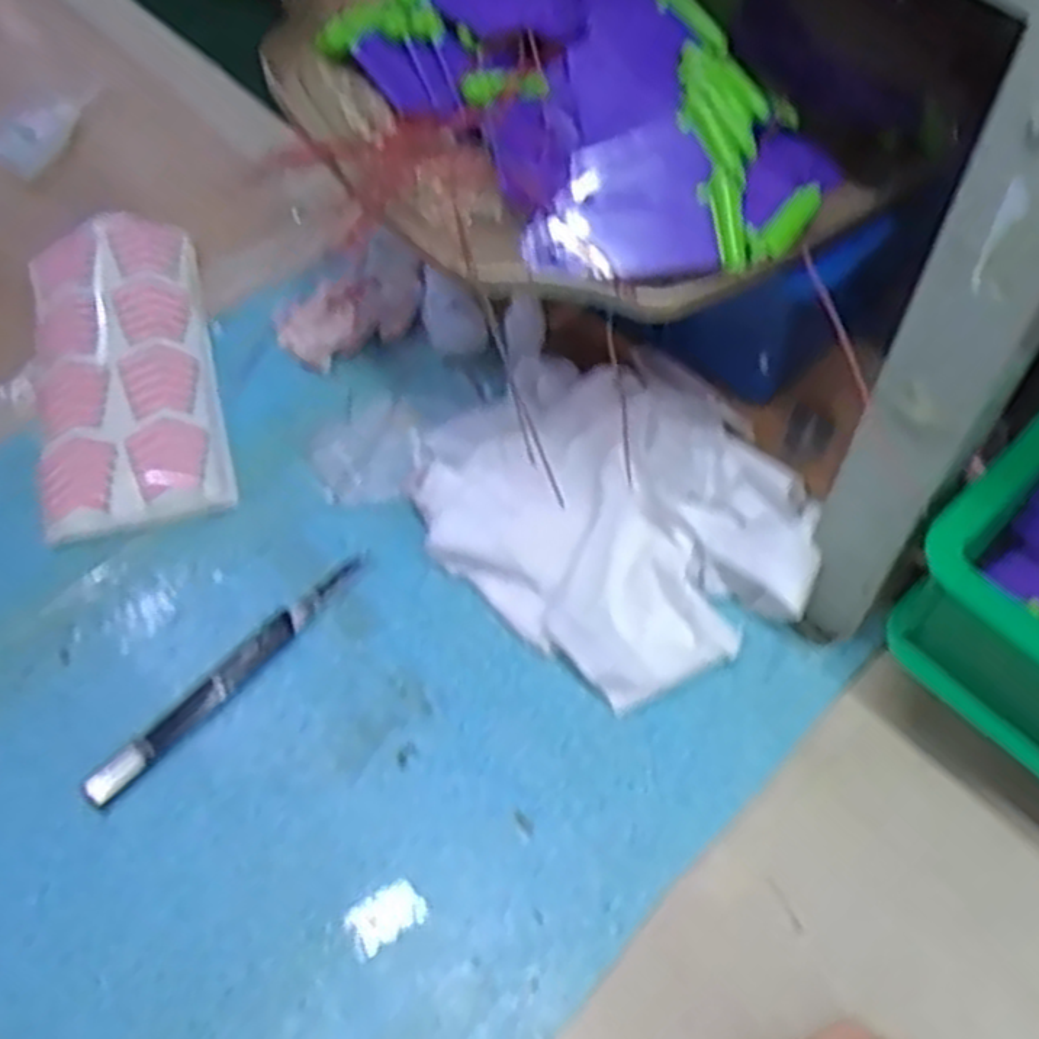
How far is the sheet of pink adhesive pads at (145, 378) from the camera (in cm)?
62.3
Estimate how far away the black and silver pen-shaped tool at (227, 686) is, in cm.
52.8
